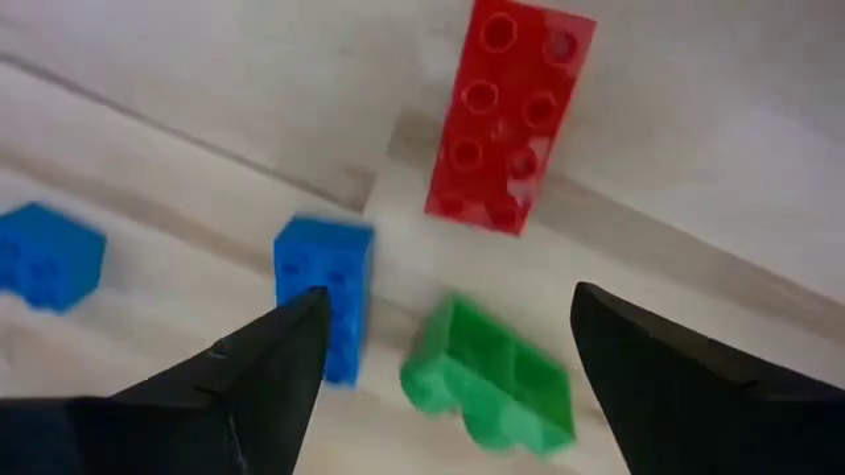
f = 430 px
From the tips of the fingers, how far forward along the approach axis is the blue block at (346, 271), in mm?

The blue block at (346, 271): 40 mm.

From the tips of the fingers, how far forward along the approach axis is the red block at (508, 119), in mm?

The red block at (508, 119): 24 mm.

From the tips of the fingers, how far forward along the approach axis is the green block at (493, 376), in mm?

The green block at (493, 376): 30 mm.

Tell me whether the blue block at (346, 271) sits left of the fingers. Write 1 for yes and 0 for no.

1

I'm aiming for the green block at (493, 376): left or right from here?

I'm going with right.

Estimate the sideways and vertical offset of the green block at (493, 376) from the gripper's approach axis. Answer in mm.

Go 15 mm right and 46 mm down.

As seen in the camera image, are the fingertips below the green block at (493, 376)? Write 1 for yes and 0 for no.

0.

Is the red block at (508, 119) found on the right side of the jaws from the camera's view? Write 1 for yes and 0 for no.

1

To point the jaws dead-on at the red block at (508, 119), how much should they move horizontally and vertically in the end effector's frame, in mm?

Shift 13 mm right and 44 mm up.

